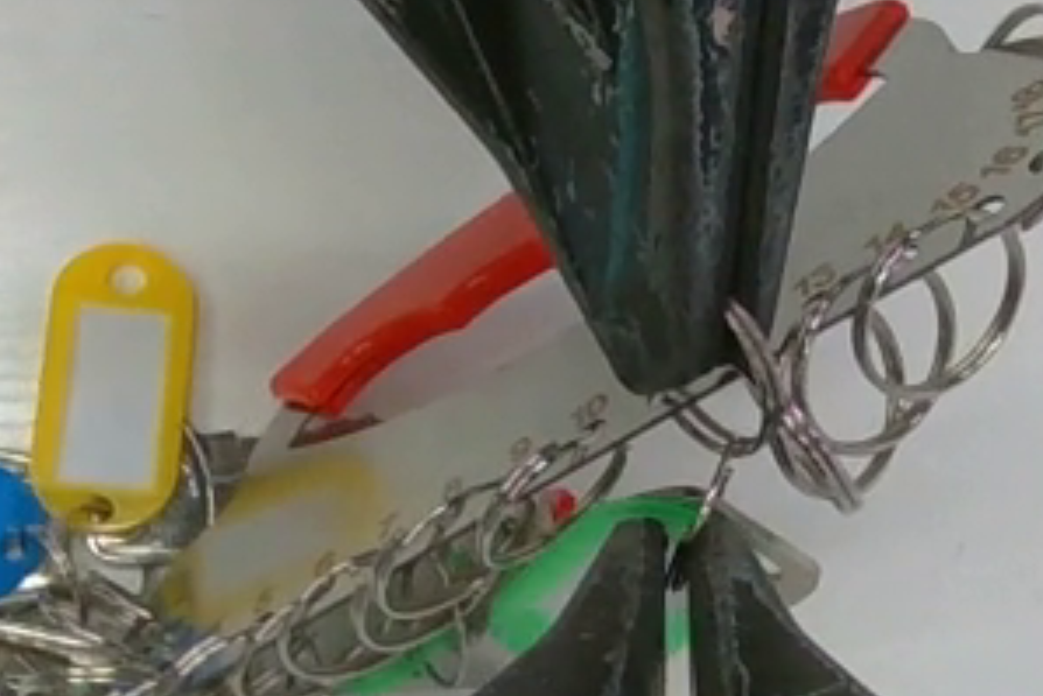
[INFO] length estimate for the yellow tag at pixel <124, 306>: 5 cm
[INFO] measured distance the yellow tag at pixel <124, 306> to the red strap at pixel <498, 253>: 6 cm
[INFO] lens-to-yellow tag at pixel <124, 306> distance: 21 cm
